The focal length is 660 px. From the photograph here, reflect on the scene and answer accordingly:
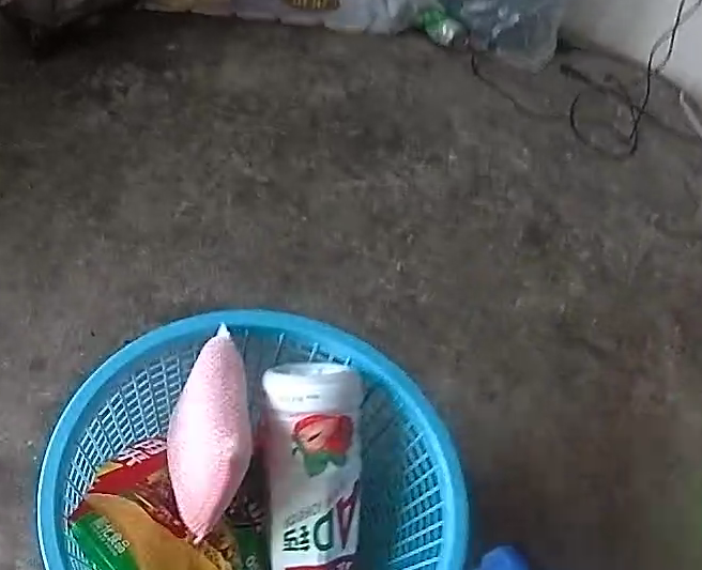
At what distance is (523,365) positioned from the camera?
0.723 metres

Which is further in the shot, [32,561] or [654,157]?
[654,157]

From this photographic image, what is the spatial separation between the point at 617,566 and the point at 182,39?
0.909m

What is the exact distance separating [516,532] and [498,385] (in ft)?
0.527

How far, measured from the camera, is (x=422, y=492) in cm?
40.0

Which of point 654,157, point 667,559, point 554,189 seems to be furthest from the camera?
point 654,157

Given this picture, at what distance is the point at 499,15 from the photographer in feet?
3.513

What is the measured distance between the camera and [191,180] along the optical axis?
0.763 meters

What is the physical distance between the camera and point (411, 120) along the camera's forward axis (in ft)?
3.059

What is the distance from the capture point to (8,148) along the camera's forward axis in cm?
73.5

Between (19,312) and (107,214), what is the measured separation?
15.9cm

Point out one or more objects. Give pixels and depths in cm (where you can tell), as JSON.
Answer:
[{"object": "round blue plastic basket", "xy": [424, 506], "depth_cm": 39.6}, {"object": "pink sponge", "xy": [210, 430]}, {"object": "white strawberry drink bottle", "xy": [311, 486]}]

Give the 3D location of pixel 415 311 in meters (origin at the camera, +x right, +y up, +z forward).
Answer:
(0.072, -0.028, 0.725)

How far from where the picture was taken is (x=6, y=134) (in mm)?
750

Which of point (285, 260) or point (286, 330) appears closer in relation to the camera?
point (286, 330)

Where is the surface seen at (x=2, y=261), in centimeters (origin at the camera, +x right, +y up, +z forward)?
(-36.8, 3.3, 63.6)

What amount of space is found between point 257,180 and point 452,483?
50.8cm

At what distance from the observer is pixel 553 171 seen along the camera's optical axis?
0.950m
